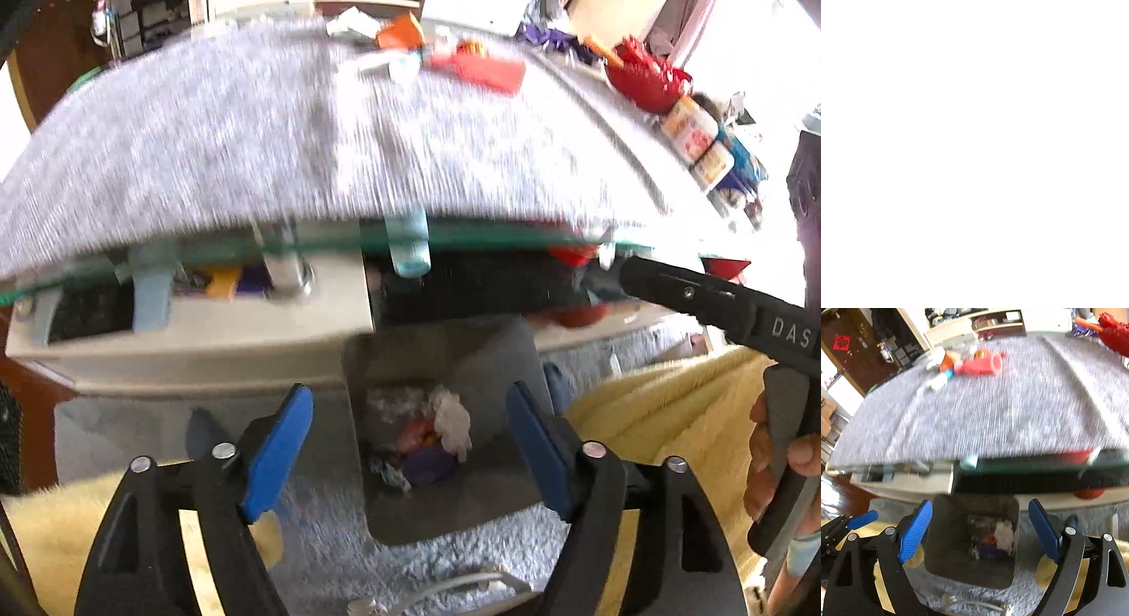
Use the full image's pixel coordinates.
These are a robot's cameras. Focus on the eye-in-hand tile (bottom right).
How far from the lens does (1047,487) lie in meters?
0.275

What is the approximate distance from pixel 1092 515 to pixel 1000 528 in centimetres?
33.1

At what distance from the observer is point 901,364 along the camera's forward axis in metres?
1.626

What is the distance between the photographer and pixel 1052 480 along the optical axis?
277 mm

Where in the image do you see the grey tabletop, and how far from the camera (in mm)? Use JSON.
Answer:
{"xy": [1003, 407], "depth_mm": 173}

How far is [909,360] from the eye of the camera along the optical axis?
1637 mm

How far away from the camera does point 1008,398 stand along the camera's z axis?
177 millimetres

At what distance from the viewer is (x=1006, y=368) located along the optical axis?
8.62 inches

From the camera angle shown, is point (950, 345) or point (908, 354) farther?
point (908, 354)

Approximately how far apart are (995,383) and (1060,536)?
21.7cm

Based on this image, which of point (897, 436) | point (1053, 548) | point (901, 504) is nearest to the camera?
point (1053, 548)

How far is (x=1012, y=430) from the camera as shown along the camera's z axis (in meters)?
0.151

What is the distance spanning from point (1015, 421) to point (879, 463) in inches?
8.48

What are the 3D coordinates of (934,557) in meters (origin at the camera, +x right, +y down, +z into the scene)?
(-0.090, 0.207, 0.260)

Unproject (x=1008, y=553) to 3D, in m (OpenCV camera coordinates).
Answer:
(0.101, 0.284, 0.378)

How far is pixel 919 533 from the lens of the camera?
86 mm

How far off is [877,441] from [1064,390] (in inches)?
13.02

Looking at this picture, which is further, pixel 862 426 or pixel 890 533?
pixel 862 426
